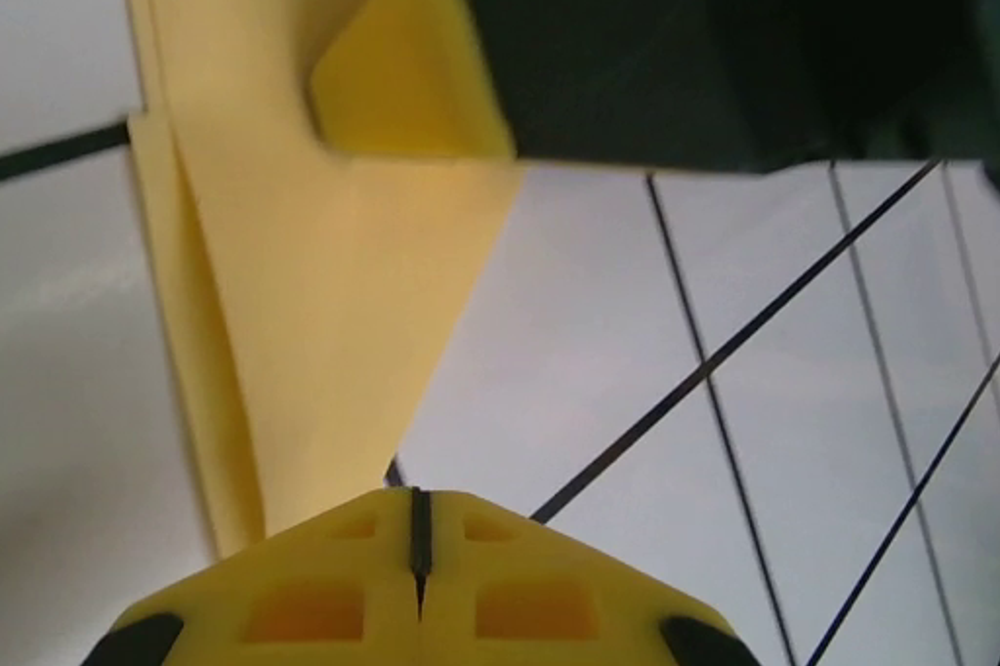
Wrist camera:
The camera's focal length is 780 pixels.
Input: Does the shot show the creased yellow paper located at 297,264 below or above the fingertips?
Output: Above.
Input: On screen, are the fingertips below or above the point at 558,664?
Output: Above.
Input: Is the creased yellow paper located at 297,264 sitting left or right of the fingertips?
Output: Left.
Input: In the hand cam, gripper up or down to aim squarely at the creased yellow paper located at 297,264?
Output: Up.
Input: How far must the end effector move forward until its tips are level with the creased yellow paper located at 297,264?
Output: 4.8 centimeters.
